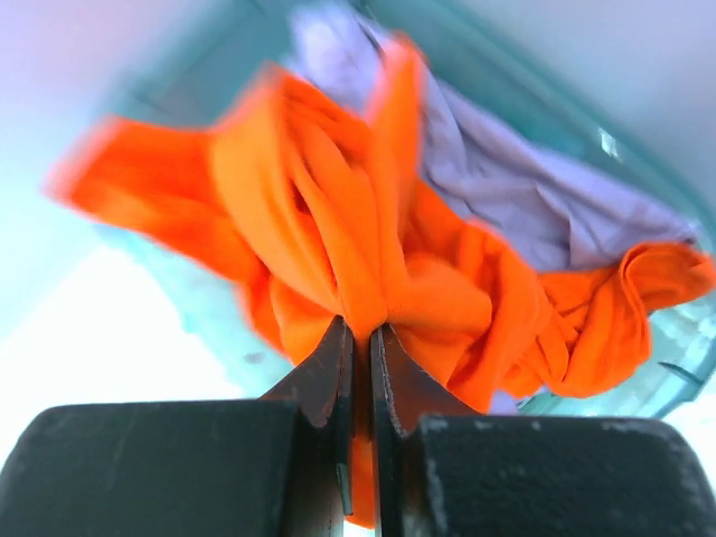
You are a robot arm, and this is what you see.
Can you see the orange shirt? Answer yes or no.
Yes
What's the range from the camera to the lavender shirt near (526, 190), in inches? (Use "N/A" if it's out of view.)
Approx. 11.1 inches
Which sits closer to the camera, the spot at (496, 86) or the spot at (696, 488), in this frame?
The spot at (696, 488)
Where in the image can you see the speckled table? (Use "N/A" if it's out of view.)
N/A
